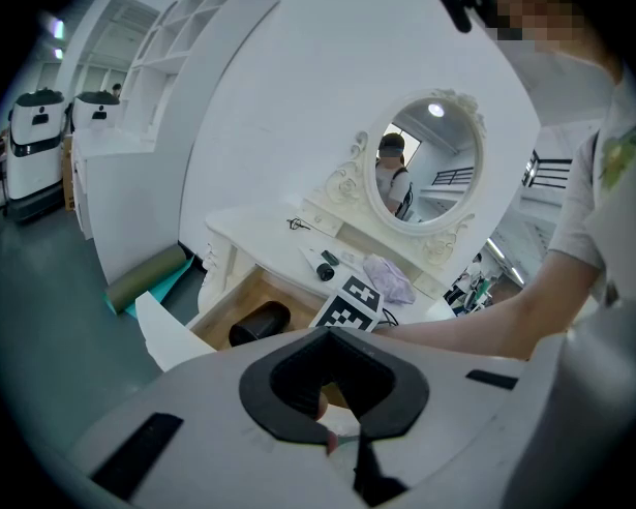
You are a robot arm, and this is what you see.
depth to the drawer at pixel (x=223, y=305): 262 millimetres
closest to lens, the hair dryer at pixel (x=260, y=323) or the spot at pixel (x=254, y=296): the hair dryer at pixel (x=260, y=323)
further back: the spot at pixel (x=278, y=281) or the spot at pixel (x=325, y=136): the spot at pixel (x=325, y=136)
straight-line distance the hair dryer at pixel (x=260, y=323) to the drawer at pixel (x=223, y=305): 81 millimetres
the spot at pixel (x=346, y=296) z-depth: 176 millimetres
